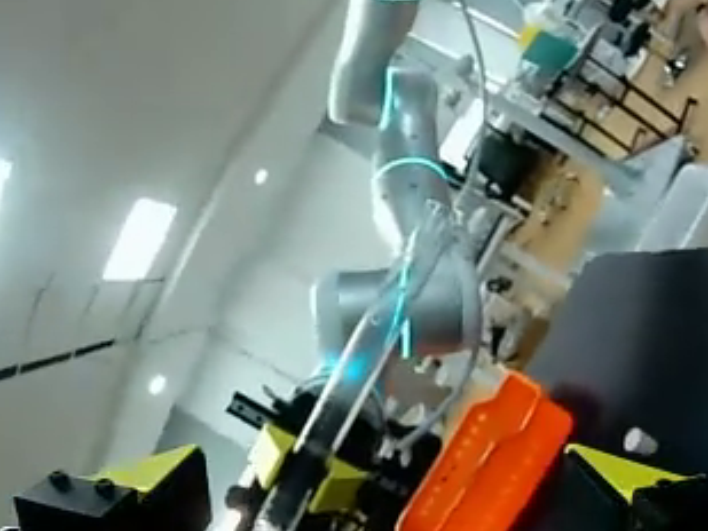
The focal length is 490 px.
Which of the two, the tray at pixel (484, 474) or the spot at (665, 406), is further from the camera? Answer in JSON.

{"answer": "tray at pixel (484, 474)"}

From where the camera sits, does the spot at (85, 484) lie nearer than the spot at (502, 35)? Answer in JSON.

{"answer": true}

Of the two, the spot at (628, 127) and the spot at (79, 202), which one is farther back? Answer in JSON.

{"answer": "spot at (628, 127)"}

